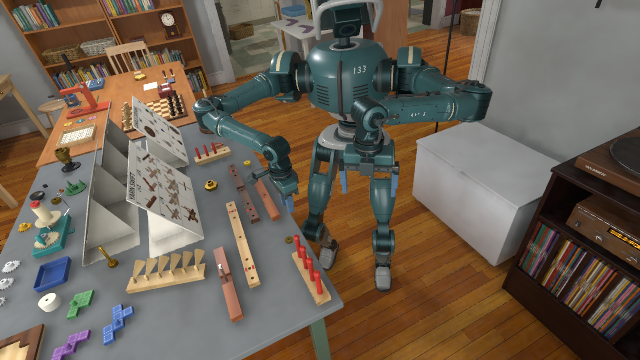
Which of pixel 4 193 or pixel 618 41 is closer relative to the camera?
pixel 618 41

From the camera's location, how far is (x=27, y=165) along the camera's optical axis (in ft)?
10.73

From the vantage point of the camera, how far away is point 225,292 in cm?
94.6

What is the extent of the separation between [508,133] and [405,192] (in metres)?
0.78

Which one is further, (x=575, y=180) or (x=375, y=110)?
(x=575, y=180)

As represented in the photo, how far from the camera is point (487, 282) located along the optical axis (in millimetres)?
1723

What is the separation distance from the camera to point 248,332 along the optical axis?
0.87m

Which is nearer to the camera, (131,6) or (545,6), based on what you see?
(545,6)

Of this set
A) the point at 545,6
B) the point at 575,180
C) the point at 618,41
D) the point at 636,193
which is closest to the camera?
the point at 636,193

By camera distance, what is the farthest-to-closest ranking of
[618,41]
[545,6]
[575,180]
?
1. [545,6]
2. [618,41]
3. [575,180]

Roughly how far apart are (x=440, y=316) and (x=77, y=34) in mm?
4560

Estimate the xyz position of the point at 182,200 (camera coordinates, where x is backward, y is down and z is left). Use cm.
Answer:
(-124.1, 8.1, 54.3)

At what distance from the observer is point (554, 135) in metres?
1.79

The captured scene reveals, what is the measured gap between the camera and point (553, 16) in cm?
159.4

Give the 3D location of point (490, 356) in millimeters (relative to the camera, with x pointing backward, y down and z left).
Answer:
(-1436, 807, -780)

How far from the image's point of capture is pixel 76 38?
141.23 inches

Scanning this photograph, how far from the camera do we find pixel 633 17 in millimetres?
1326

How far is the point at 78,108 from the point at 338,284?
221.9cm

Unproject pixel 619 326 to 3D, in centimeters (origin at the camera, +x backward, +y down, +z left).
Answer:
(-120.5, 56.2, -114.9)

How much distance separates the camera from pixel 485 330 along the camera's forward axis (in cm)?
152.7

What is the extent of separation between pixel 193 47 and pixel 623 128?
4.35 meters

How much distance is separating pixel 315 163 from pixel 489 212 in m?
0.97

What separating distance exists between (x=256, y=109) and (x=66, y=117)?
1.94m
